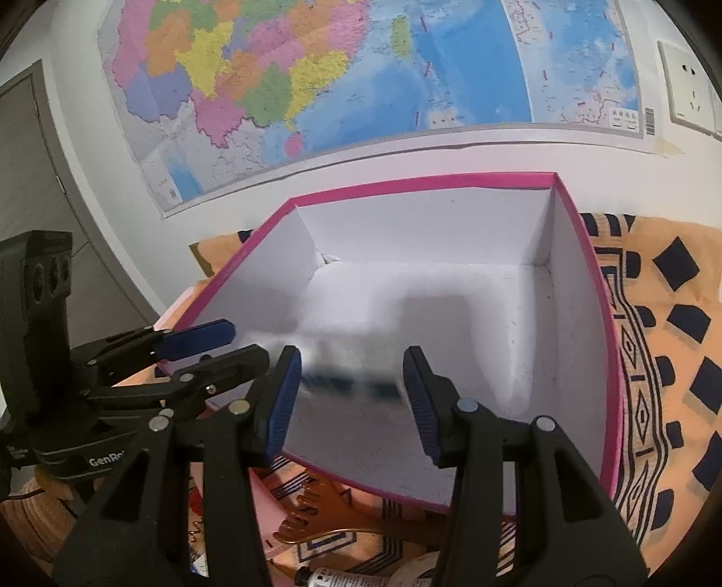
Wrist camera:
Straight-line distance, the surface at column 492, row 161 to the surface at column 370, row 87? 0.144 meters
Which object lies further away from the lens, the surface at column 447, row 127 or the surface at column 324, row 113? The surface at column 324, row 113
Judging by depth only, is the surface at column 370, row 87 nearer to the viewer than the surface at column 530, row 186? No
